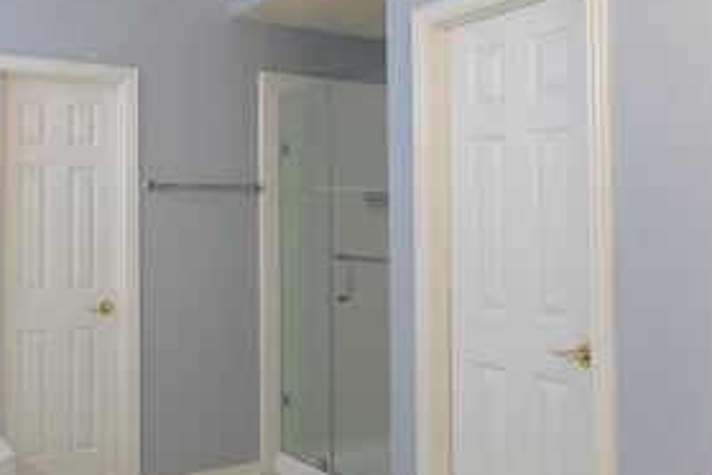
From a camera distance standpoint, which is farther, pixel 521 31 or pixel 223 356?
pixel 223 356

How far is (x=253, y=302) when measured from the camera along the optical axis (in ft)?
11.9

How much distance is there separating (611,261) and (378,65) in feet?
8.15

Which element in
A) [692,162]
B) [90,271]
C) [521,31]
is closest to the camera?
[692,162]

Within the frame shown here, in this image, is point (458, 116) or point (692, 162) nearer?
point (692, 162)

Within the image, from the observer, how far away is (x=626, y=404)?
81.6 inches

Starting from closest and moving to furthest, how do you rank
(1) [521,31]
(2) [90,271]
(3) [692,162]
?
(3) [692,162] → (1) [521,31] → (2) [90,271]

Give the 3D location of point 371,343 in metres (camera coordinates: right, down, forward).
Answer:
(0.03, 0.48, 3.37)

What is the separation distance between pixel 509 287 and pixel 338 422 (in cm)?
139

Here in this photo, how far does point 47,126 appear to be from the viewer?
3010mm

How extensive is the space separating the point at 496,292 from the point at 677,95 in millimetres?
804

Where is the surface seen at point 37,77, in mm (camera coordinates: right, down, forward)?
(-1431, -721, 2962)

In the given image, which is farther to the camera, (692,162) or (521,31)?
(521,31)

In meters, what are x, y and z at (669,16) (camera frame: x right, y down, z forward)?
(0.73, -0.54, 1.98)

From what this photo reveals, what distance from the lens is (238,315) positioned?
3569 mm

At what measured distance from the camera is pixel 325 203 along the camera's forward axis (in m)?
3.64

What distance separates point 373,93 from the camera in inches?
136

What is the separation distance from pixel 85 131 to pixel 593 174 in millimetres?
2138

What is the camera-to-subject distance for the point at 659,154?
2.00 m

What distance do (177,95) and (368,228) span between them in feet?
3.63

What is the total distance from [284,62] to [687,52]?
2188 millimetres

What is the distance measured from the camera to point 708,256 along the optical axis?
193cm

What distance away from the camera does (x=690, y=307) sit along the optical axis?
1.96 meters
